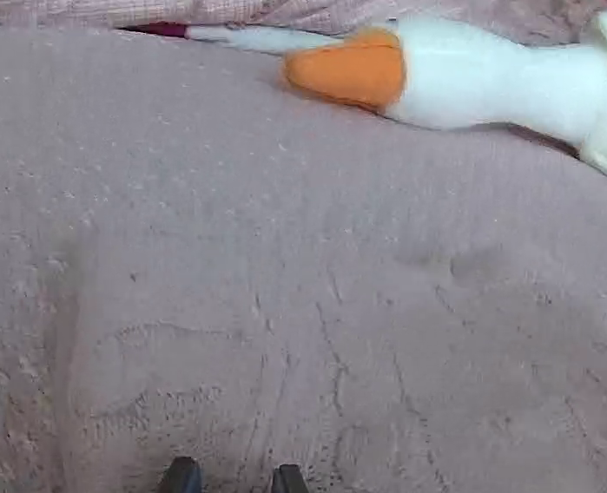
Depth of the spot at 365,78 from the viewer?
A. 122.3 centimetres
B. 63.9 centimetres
B
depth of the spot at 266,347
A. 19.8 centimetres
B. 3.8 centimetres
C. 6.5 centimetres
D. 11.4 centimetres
A
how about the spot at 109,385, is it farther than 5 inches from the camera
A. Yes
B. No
A
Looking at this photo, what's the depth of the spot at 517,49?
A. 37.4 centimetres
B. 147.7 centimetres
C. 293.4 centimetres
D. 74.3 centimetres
D
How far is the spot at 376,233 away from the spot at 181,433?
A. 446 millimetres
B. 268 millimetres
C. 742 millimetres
B
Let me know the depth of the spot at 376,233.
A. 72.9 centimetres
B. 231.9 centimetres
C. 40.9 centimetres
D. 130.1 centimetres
C
